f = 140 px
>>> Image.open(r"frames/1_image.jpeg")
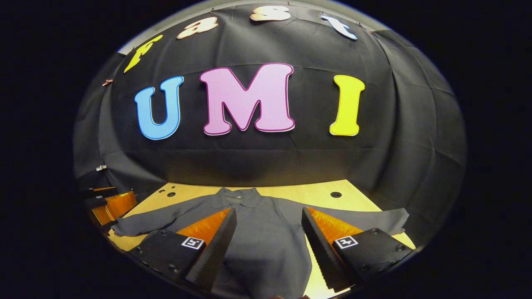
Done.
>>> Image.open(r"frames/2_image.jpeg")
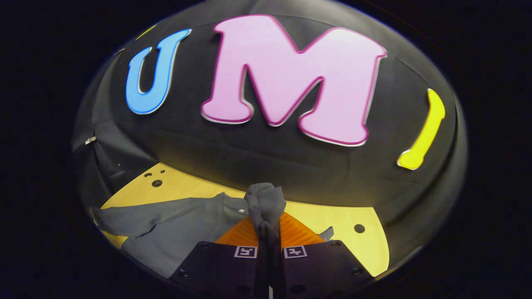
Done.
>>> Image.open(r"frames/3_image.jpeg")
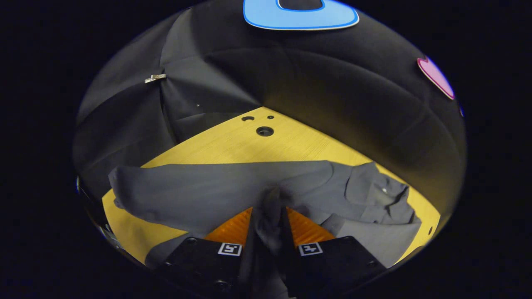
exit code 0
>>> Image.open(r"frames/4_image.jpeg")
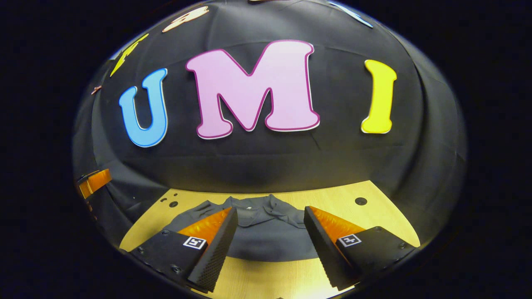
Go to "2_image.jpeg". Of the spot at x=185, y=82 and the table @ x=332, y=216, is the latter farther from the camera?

yep

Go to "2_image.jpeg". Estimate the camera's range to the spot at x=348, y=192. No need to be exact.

375 millimetres

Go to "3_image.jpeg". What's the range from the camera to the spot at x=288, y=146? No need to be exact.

349 millimetres

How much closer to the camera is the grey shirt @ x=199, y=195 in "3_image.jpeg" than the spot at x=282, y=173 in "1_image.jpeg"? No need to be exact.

419 millimetres

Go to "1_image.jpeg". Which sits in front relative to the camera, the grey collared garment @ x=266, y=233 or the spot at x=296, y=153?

the grey collared garment @ x=266, y=233

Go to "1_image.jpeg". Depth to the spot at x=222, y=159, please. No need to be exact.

579 millimetres

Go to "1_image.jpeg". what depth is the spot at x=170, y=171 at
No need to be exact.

562 millimetres

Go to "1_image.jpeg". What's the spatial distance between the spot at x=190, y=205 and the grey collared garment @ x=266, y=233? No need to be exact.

361 millimetres

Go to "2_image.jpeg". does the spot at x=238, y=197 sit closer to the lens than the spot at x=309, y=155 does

nope

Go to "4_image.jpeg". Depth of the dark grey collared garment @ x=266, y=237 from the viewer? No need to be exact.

325 millimetres

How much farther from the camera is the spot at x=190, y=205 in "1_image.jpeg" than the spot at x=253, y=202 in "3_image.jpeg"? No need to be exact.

272 millimetres

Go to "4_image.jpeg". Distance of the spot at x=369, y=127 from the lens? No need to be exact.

342 millimetres

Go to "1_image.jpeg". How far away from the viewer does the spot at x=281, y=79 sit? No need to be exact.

438 millimetres

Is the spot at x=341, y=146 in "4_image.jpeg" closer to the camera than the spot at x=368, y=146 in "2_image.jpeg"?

nope

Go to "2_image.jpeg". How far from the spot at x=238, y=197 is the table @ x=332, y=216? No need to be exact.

367 millimetres

